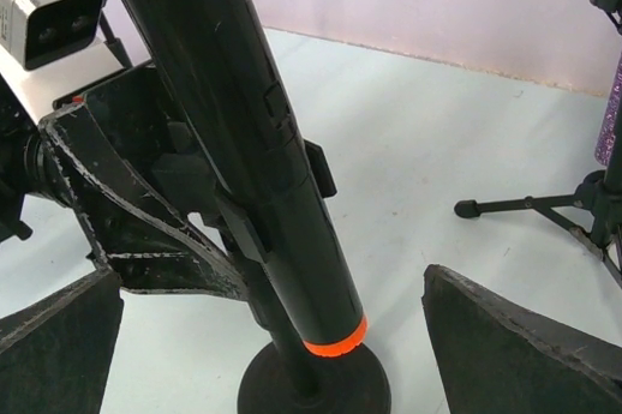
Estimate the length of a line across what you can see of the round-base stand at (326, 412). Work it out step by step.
True size ≈ 10.9 cm
Endpoints: (237, 411), (389, 413)
Apparent size = √((389 - 237)² + (413 - 411)²) = 152 px
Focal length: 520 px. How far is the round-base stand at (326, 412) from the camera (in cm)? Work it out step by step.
Distance = focal length · true size / apparent size = 520 · 10.9 / 152 = 37.3 cm
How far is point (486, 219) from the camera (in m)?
0.455
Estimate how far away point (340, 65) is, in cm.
71.3
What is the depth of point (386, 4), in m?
0.687
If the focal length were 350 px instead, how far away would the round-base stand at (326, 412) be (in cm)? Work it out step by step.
Distance = focal length · true size / apparent size = 350 · 10.9 / 152 = 25.1 cm
